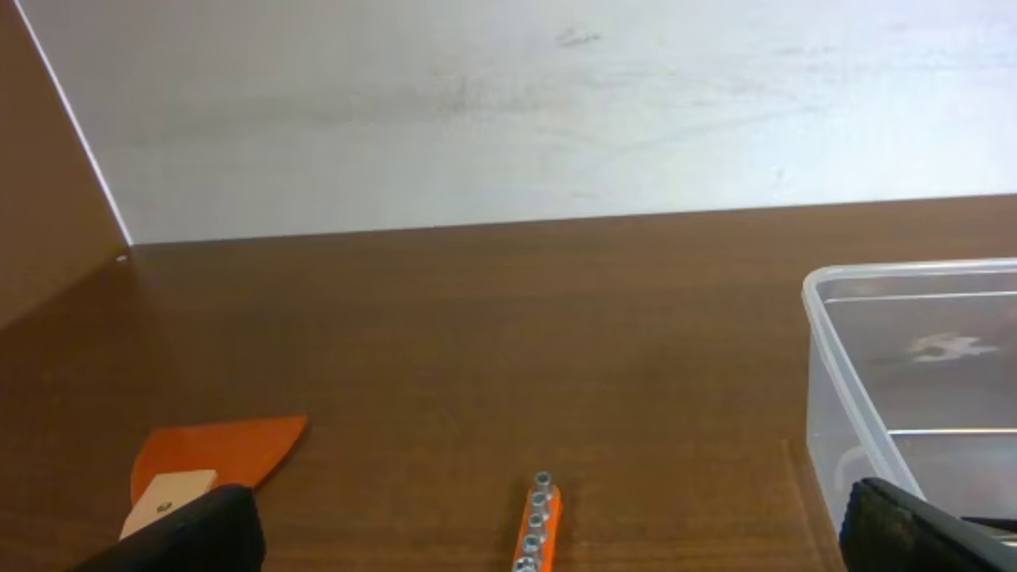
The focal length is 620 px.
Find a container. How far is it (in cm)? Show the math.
Position in the image: (985, 381)
Edge pixels: (980, 261), (990, 515)
Size in the image = sqrt((990 - 980)^2 + (515 - 261)^2) = 254 px
Physical size ≈ 11.9 cm
Depth = focal length * physical size / size in the image = 620 * 11.9 / 254 = 29.0 cm
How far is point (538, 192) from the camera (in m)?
0.63
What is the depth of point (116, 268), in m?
0.64
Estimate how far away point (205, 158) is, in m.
0.64
